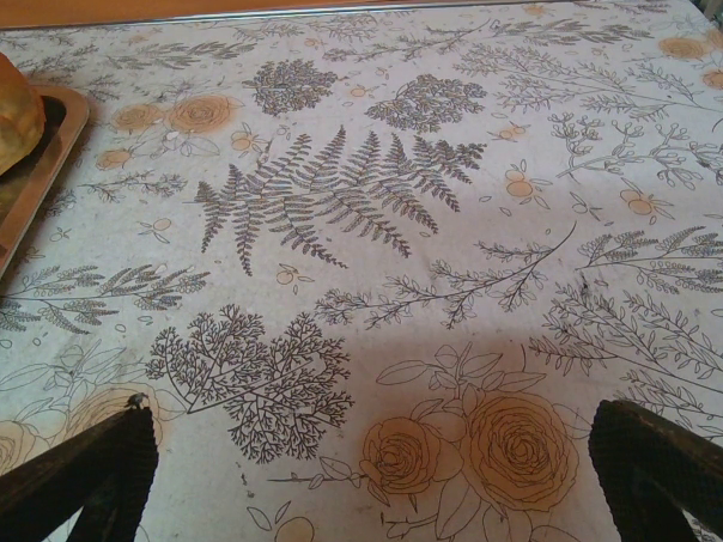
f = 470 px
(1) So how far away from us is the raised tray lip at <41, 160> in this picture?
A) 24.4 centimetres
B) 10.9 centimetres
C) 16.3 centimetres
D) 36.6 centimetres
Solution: A)
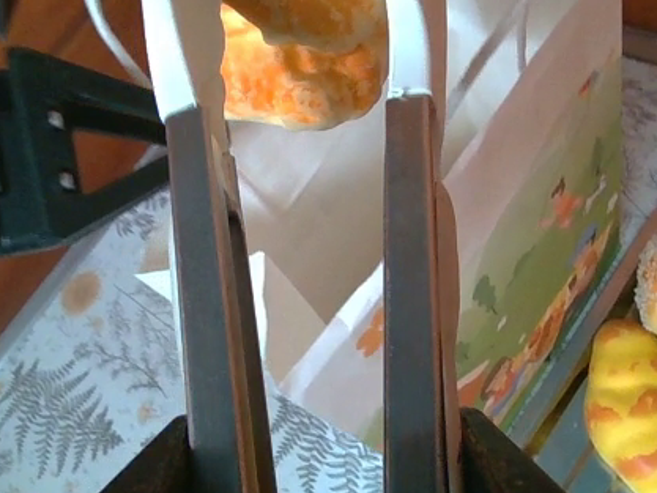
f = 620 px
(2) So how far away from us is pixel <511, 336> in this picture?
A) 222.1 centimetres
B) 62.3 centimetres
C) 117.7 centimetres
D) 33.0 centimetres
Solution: D)
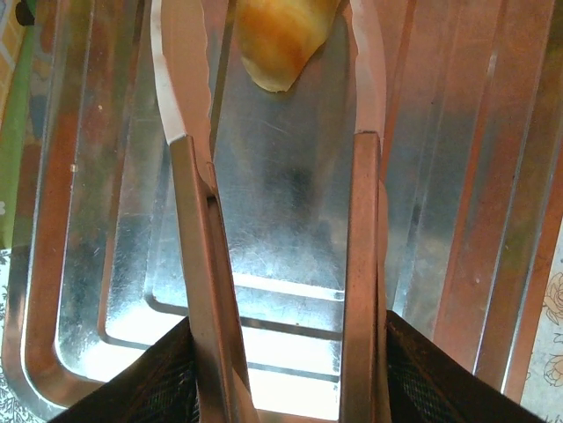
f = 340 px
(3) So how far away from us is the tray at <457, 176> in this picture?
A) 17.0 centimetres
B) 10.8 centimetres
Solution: A)
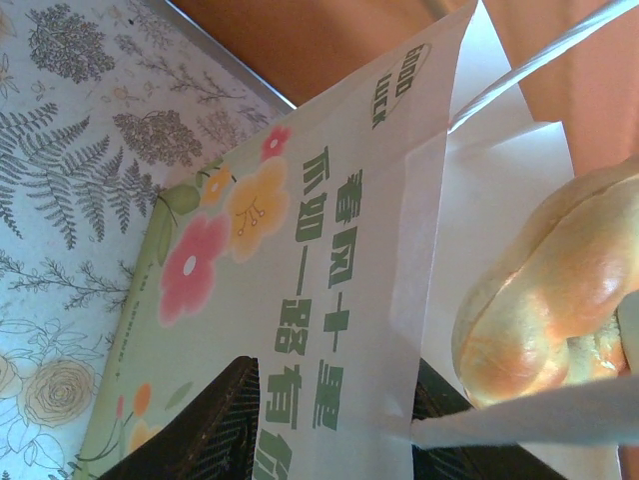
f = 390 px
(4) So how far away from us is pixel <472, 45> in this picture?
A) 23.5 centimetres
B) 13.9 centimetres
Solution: B)
